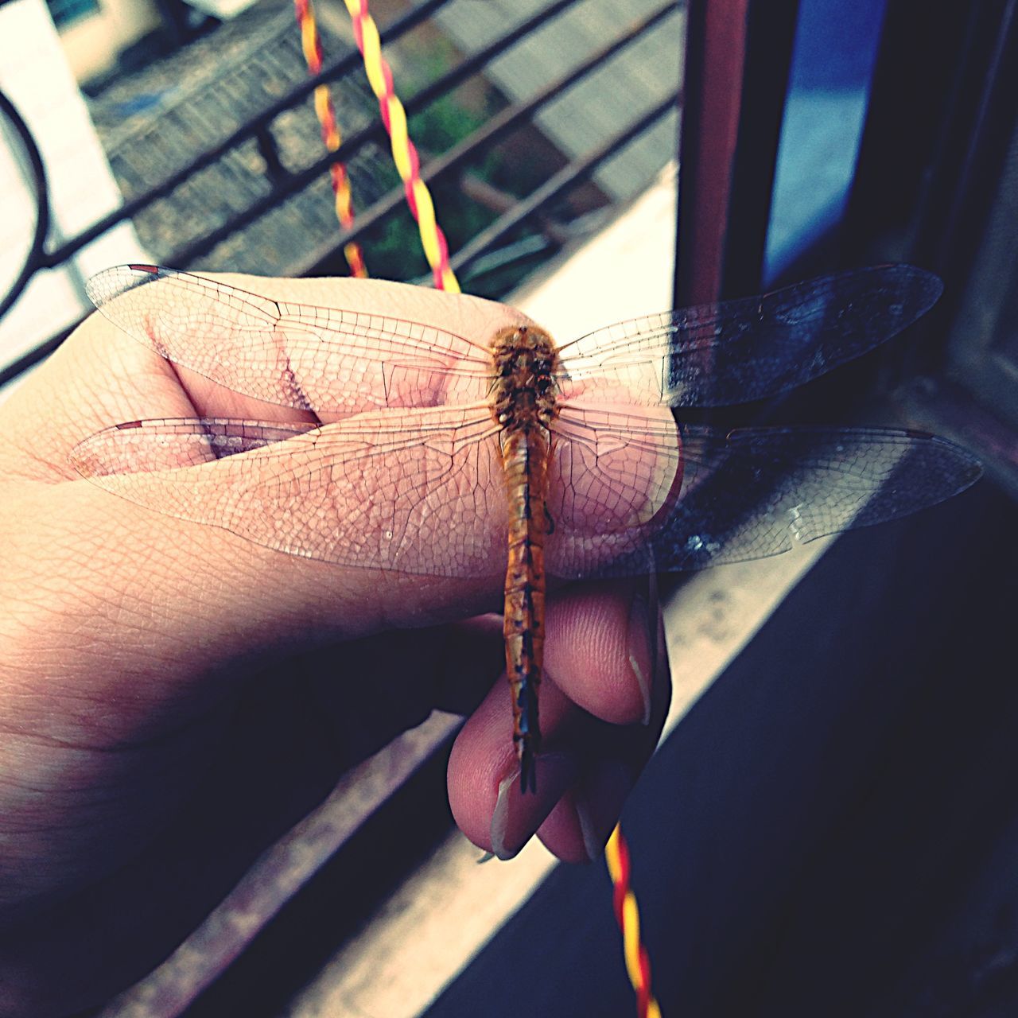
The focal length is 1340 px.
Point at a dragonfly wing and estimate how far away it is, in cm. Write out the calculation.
Position in the image: (326, 486)
Opposite edges: (72, 458), (503, 504)
Apparent size = √((503 - 72)² + (504 - 458)²) = 433 px
Physical size ≈ 3.7 cm
Distance from the camera = focal length × physical size / apparent size = 1340 × 3.7 / 433 = 11.5 cm
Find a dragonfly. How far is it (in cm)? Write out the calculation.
Position in the image: (517, 442)
Opposite edges: (83, 442), (975, 460)
Apparent size = √((975 - 83)² + (460 - 442)²) = 892 px
Physical size ≈ 8.1 cm
Distance from the camera = focal length × physical size / apparent size = 1340 × 8.1 / 892 = 12.2 cm
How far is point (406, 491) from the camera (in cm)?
11.7
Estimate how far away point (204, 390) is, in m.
0.124
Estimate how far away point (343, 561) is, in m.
0.108
